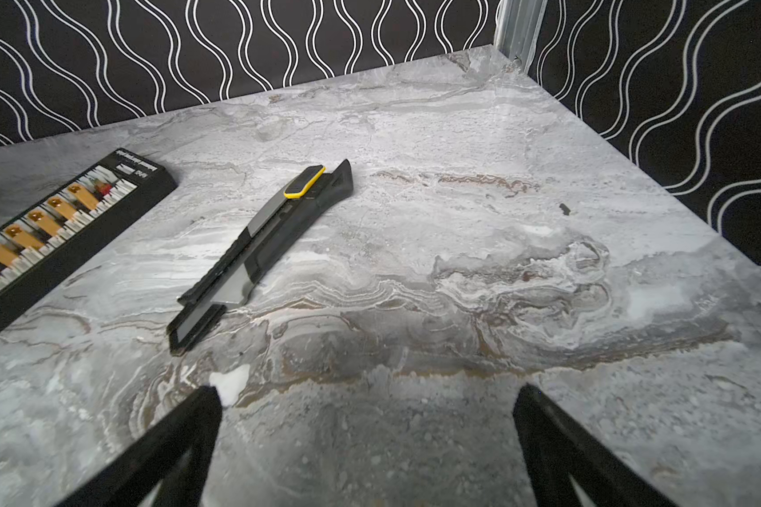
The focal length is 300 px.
(1) Still short of the yellow slider at (305,181) after the jaws advance 0.3 m straight ahead? Format: JSON
Solution: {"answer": false}
(2) Which way and how far, horizontally and vertically, to line the fingers up with the yellow slider at (305,181) in metres? Format: JSON Count right and down as positive.
Solution: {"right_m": -0.05, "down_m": -0.03}
